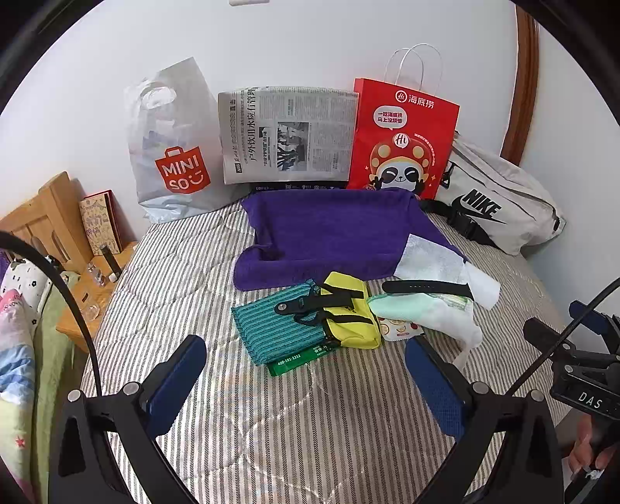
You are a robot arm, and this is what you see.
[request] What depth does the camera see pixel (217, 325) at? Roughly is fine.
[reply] 283 mm.
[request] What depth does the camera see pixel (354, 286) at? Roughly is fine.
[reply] 306 mm.
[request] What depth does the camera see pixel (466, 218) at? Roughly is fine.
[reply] 441 mm.
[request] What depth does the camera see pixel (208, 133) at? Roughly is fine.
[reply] 327 mm.
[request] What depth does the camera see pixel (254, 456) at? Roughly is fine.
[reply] 175 mm.
